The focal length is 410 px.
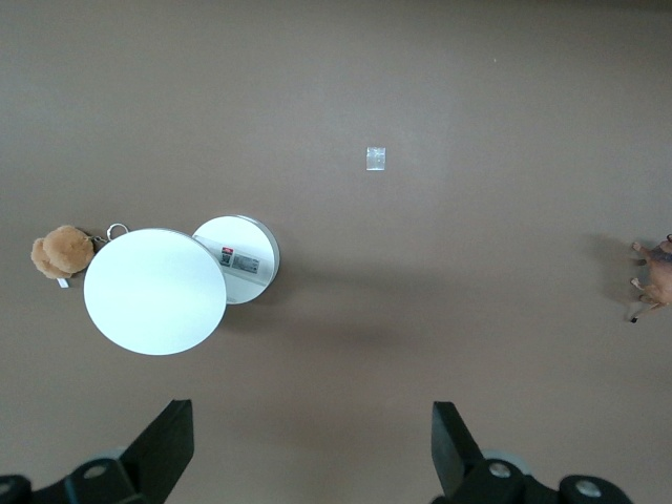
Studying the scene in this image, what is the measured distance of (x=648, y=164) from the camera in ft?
1.735

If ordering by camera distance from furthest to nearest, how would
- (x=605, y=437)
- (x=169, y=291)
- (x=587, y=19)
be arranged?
(x=605, y=437) > (x=587, y=19) > (x=169, y=291)

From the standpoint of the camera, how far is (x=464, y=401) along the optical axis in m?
0.589

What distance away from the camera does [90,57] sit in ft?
1.724

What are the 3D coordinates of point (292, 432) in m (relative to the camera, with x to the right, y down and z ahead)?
(-0.070, 0.262, 0.604)

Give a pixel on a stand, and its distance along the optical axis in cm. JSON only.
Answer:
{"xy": [153, 290], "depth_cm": 35.3}

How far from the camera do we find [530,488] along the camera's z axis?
0.329 ft

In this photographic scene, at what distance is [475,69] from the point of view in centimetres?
51.6

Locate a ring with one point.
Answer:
(120, 225)

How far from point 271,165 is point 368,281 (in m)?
0.205

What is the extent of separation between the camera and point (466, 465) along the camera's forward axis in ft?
0.368

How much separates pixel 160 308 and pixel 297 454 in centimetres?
37.0

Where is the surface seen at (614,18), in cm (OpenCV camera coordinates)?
(34.2, -29.6, 50.2)

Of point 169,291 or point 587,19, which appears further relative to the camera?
point 587,19

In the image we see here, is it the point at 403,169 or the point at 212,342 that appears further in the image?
the point at 212,342

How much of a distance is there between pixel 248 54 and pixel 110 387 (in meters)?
0.514

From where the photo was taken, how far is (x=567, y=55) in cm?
51.0

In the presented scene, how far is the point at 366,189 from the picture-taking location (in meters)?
0.544

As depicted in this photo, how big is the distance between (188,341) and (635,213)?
22.70 inches
